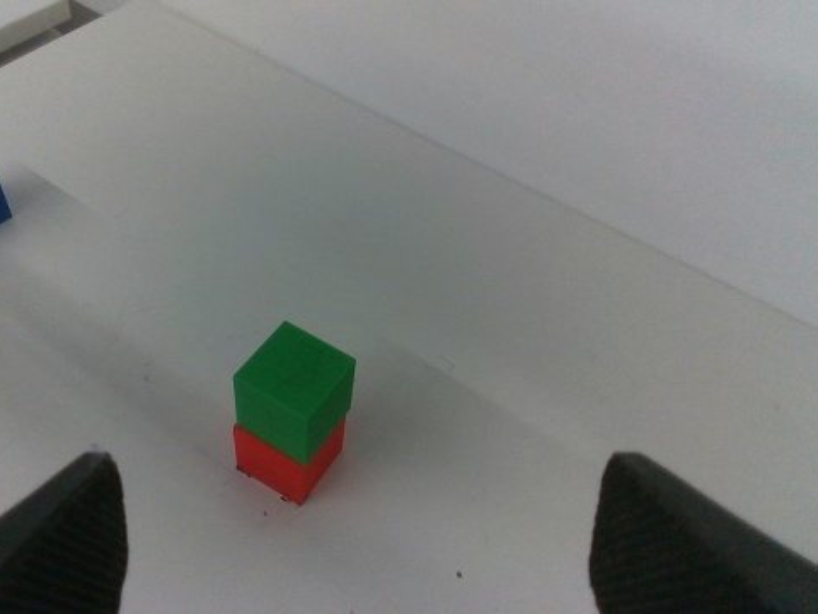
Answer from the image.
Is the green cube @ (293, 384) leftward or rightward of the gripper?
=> left
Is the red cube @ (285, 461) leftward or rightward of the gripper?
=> left
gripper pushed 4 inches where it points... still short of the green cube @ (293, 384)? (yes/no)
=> yes
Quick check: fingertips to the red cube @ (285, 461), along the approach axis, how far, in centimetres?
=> 28.7 centimetres
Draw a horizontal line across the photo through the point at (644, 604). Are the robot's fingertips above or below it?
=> above
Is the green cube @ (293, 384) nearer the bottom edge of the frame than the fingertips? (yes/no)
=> no
